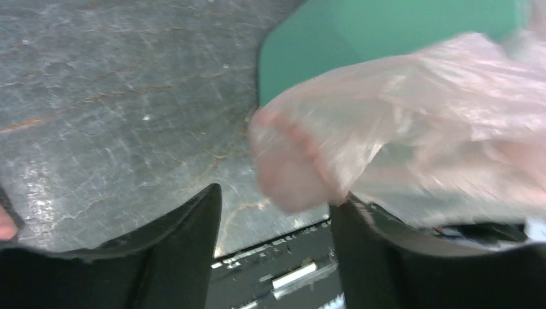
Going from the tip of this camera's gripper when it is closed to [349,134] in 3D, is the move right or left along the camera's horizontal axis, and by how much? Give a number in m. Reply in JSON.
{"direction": "right", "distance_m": 0.034}

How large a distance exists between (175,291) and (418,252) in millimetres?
69

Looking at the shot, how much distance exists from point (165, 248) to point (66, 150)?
22.6cm

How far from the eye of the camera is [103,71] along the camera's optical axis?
255 mm

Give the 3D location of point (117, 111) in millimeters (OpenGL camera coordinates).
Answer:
(-151, 41, -260)

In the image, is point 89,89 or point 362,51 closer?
point 362,51

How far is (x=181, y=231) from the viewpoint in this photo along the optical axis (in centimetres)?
8.8

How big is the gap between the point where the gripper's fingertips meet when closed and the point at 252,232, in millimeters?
201

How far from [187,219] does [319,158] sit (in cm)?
6.2

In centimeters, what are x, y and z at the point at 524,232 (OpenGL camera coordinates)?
(36.1, -11.2, -40.3)

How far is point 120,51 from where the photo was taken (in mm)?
262

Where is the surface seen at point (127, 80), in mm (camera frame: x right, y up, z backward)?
(-144, 72, -265)

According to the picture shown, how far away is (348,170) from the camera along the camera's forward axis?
12.0 centimetres

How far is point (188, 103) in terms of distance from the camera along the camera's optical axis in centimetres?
29.5

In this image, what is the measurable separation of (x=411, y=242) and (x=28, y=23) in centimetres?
31.5

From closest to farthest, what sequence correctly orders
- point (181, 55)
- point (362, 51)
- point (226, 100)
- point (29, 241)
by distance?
point (362, 51)
point (29, 241)
point (181, 55)
point (226, 100)

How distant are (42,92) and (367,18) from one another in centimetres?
26.3

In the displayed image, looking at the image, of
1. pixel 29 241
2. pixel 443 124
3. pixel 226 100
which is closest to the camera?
pixel 443 124

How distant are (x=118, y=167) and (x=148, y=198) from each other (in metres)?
0.041

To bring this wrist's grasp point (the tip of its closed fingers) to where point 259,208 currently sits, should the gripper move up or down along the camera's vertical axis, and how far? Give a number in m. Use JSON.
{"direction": "down", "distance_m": 0.047}

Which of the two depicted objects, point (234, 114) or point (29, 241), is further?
point (234, 114)

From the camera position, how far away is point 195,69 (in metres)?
0.300

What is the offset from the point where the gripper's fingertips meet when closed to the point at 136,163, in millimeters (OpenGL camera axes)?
(-134, 10, -119)

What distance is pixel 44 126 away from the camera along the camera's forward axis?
0.232 metres

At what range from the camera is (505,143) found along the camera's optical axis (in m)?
0.117

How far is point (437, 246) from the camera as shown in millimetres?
67

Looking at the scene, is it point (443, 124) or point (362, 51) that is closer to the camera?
point (443, 124)
